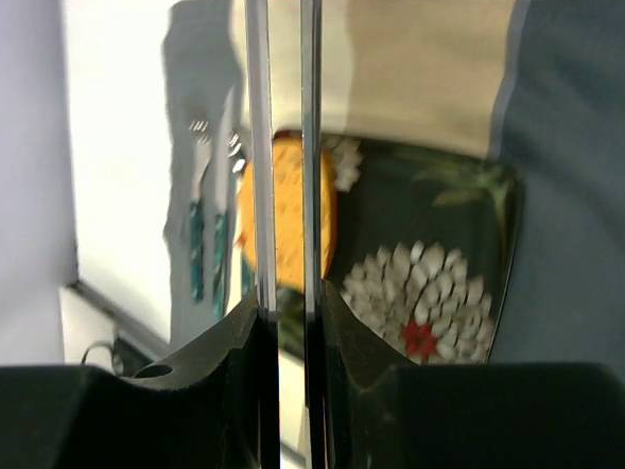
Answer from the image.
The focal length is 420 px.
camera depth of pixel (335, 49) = 29.7 cm
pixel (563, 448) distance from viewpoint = 3.0 cm
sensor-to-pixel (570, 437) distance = 3.0 cm
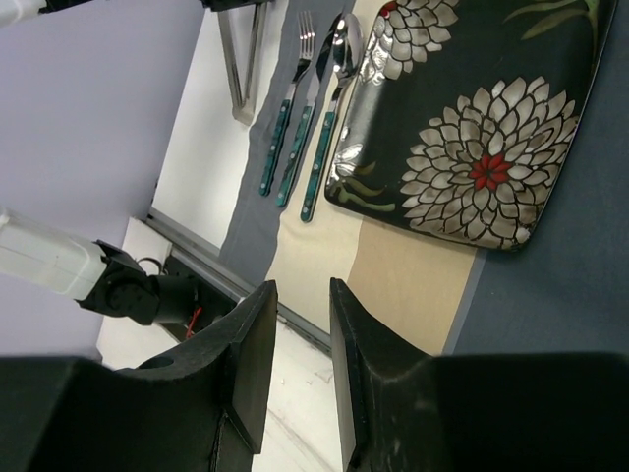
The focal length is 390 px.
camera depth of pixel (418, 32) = 33.4 cm
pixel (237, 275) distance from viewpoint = 48.0 cm
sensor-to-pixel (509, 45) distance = 28.2 cm
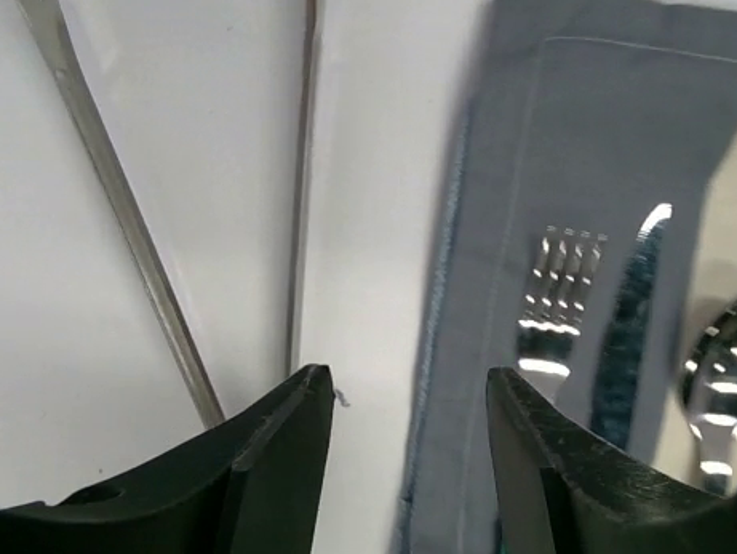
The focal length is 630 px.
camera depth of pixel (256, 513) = 9.0 cm
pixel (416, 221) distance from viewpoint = 24.8 cm
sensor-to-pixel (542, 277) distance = 24.1 cm
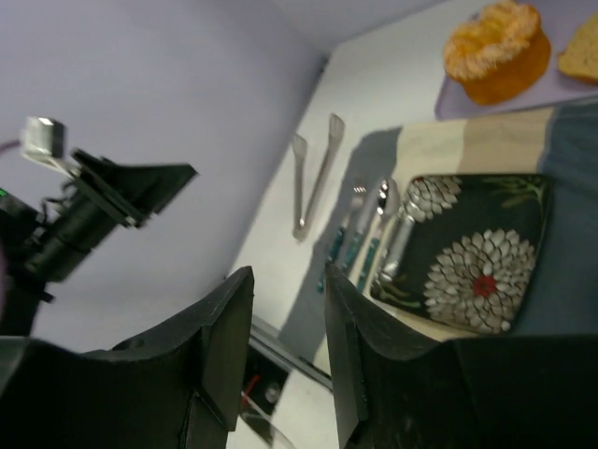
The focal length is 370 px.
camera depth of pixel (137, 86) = 75.4 cm
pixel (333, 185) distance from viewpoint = 70.4 cm
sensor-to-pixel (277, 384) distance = 58.5 cm
